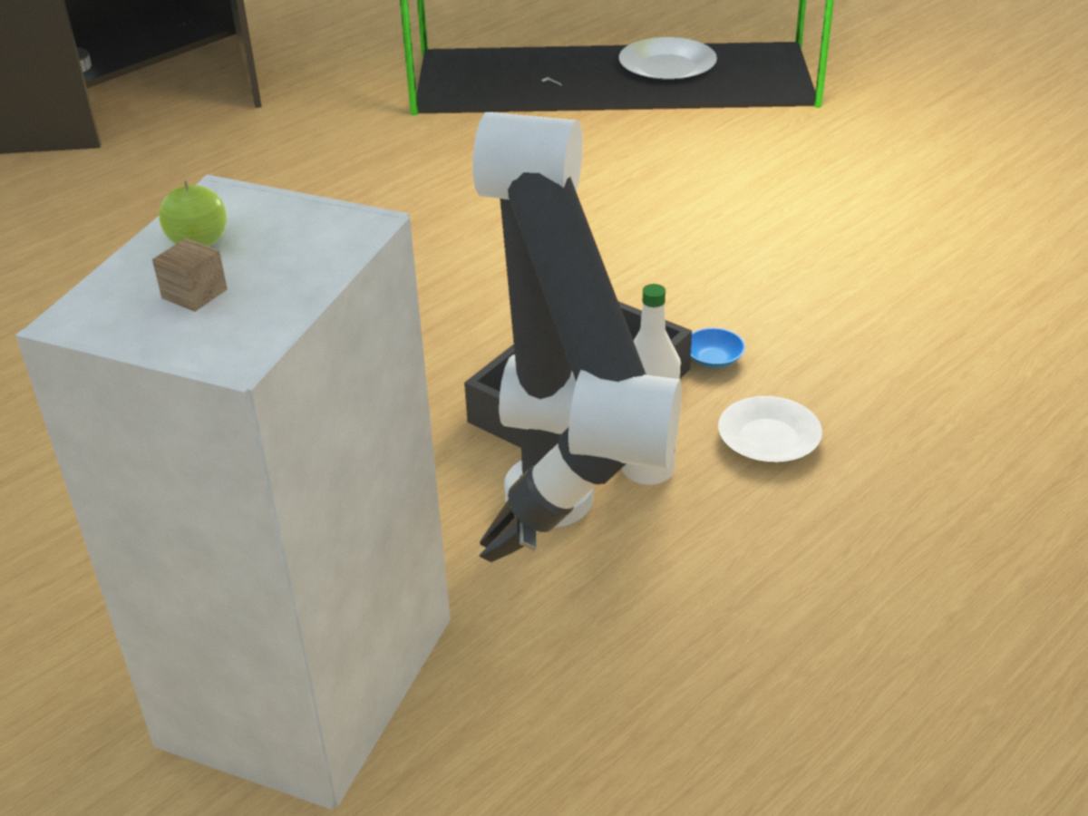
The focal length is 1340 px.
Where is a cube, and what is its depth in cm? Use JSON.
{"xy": [189, 274], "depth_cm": 117.4}
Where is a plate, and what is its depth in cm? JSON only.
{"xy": [770, 429], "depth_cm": 194.9}
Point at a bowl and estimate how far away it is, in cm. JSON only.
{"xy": [716, 347], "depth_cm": 210.7}
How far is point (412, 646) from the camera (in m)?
1.58
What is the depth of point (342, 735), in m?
1.44
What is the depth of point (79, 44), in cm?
305.0
